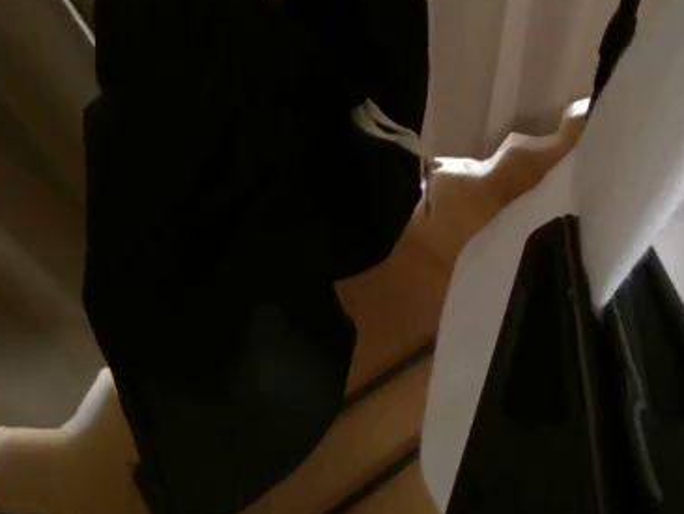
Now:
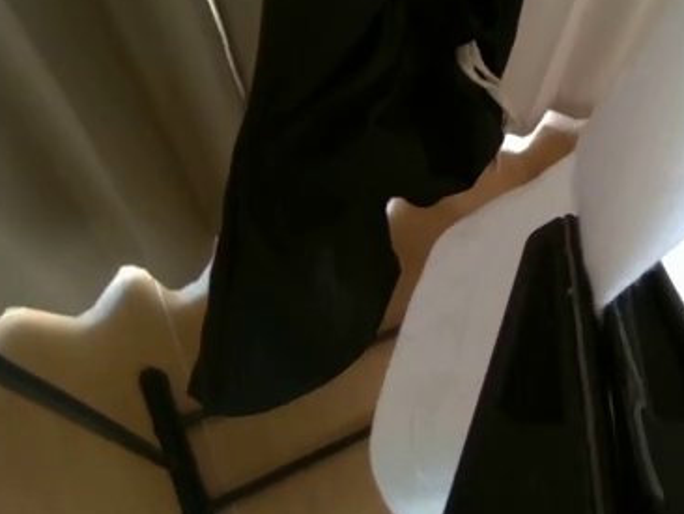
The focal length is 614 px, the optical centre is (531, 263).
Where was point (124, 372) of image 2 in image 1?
[118, 473]
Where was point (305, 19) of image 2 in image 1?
[136, 146]
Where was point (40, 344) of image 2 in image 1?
[27, 460]
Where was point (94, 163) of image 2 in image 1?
[42, 274]
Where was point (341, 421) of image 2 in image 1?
[347, 480]
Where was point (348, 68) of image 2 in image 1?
[206, 179]
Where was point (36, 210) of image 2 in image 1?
out of view
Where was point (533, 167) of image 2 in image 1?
[495, 186]
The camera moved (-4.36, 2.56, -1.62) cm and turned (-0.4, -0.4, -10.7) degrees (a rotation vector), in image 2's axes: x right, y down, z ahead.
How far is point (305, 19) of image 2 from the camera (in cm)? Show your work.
In image 1: (136, 146)
Lens distortion: small
Without the rotation = (136, 146) rotated by (0.4, 0.4, 10.7) degrees = (170, 71)
Shift in x = 170 - 305 = -135 px
Pixels from centre = 170 - 531 = -361 px
Depth = (focal length * move right - pixels from centre * move ahead) / shift = (614 * (-4.36) - (-361) * (-1.62)) / (-135) = (-2677.04 - 584.82) / (-135) = -3261.86 / (-135) = 24.2 cm
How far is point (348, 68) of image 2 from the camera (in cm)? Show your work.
In image 1: (206, 179)
Lens distortion: small
Without the rotation = (206, 179) rotated by (0.4, 0.4, 10.7) degrees = (233, 117)
Shift in x = 233 - 348 = -115 px
Pixels from centre = 233 - 531 = -298 px
Depth = (focal length * move right - pixels from centre * move ahead) / shift = (614 * (-4.36) - (-298) * (-1.62)) / (-115) = (-2677.04 - 482.76) / (-115) = -3159.8 / (-115) = 27.5 cm
